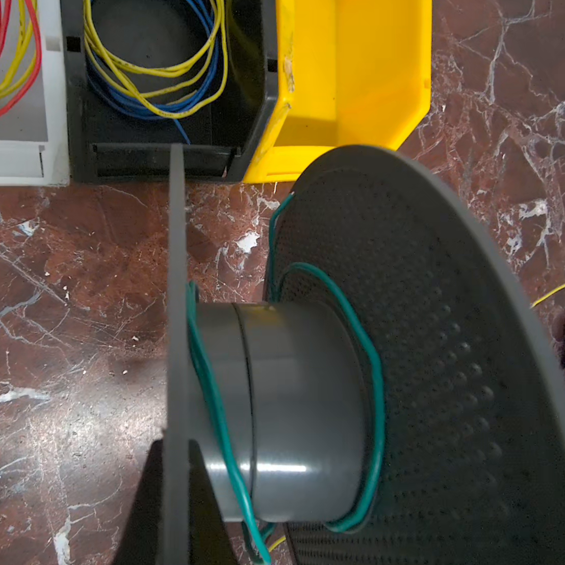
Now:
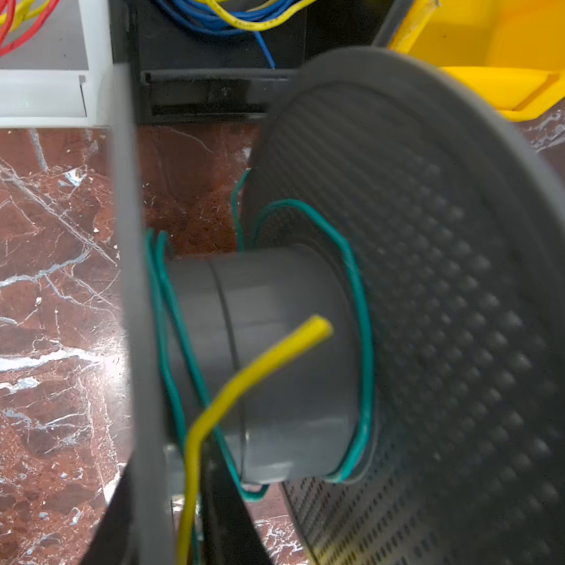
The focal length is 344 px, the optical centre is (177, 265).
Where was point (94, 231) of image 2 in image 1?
[45, 275]
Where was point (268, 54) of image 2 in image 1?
[185, 134]
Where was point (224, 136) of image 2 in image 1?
[155, 193]
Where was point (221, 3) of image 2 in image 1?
[147, 99]
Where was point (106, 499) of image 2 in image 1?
[57, 549]
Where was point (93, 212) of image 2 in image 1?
[45, 258]
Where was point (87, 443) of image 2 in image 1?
[37, 489]
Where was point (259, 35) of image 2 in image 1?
[177, 121]
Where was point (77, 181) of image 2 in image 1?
[30, 231]
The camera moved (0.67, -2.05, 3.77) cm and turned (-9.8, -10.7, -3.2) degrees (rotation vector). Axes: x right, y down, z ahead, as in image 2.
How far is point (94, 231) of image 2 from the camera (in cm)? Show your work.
Match in image 1: (45, 275)
Lens distortion: small
With the camera's turn undone = (45, 275) rotated by (9.8, 10.7, 3.2) degrees = (115, 211)
Shift in x = 115 - 94 = 21 px
Pixels from centre = 115 - 177 = -62 px
Depth = (focal length * move right - pixels from centre * move ahead) / shift = (344 * 0.67 - (-62) * 3.77) / 21 = (230.48 - (-233.74)) / 21 = 464.22 / 21 = 22.1 cm
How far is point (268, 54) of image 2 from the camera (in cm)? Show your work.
Match in image 1: (185, 134)
Lens distortion: small, but non-square pixels can throw off triangulation
Depth: about 19.4 cm
